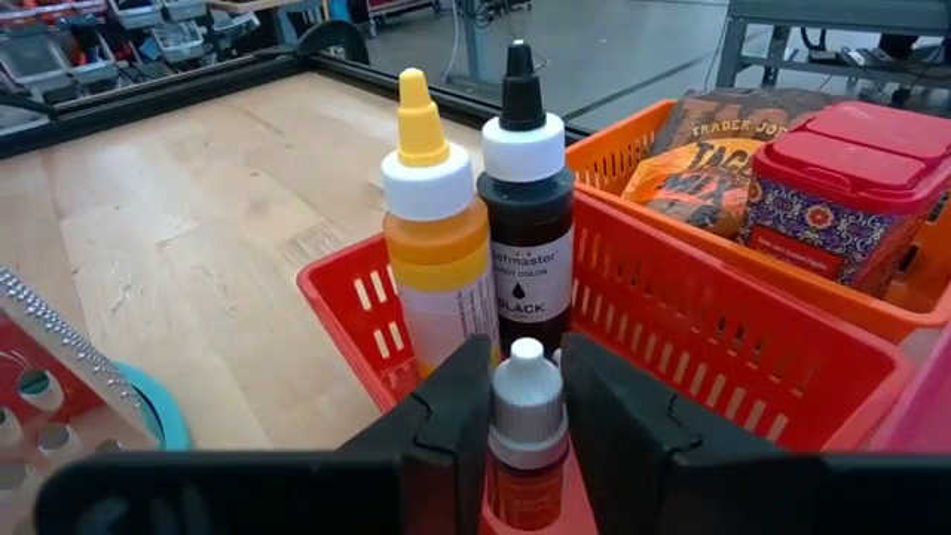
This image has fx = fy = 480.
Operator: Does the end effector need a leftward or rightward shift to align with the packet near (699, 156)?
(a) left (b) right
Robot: b
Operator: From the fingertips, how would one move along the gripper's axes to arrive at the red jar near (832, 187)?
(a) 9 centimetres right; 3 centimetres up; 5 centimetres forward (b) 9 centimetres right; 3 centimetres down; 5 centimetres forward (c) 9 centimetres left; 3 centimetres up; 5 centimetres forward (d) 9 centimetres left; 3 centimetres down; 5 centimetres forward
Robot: a
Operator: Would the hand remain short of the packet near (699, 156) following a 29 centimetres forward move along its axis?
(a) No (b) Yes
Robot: a
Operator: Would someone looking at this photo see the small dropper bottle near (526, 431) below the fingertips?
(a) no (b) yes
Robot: b
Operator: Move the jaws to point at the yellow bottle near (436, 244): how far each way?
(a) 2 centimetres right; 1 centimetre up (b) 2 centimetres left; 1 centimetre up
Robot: b
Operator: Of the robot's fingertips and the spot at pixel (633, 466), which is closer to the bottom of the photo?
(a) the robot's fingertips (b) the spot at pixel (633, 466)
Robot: b
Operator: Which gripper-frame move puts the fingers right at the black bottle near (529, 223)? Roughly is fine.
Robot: 1 centimetre right; 1 centimetre up; 6 centimetres forward
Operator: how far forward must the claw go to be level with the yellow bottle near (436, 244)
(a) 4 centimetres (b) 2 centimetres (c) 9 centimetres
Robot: a
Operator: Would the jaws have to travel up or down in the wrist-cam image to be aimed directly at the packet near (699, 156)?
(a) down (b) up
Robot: b
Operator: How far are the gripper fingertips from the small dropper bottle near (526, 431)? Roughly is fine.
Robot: 2 centimetres
